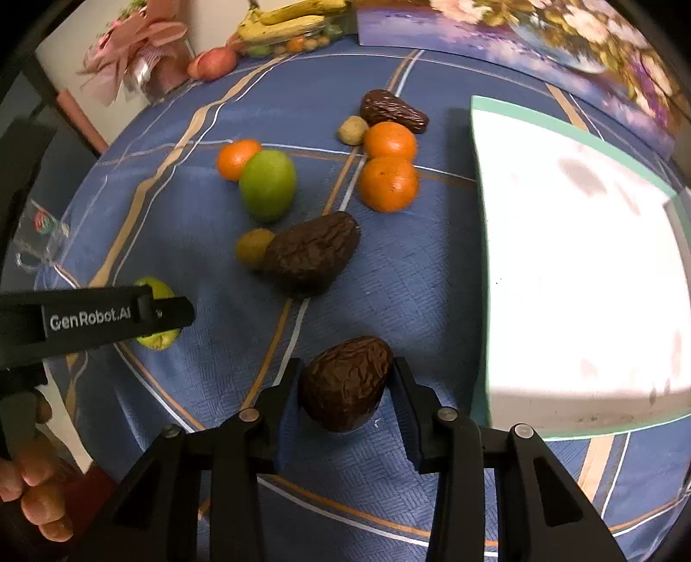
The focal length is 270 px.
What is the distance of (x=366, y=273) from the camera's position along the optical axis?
139mm

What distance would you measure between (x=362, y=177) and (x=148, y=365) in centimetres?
18.3

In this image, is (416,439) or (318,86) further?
(318,86)

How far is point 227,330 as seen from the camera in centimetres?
14.1

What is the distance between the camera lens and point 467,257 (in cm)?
13.4

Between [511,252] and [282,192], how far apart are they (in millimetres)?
137

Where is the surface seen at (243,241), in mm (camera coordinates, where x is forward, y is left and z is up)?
(137, 56, 30)

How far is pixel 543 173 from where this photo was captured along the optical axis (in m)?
0.141

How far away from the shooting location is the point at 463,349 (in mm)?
118

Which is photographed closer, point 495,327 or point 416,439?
point 416,439

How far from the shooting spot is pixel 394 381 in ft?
0.333

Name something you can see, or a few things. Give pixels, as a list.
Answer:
- white tray (576, 274)

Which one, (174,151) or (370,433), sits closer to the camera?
(370,433)

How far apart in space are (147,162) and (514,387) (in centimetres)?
41.8

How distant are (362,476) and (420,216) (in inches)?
5.61

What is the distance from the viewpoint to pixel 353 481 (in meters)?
0.103

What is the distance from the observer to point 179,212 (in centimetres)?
18.4

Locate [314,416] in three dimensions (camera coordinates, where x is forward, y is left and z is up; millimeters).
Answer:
(98, 12, -48)
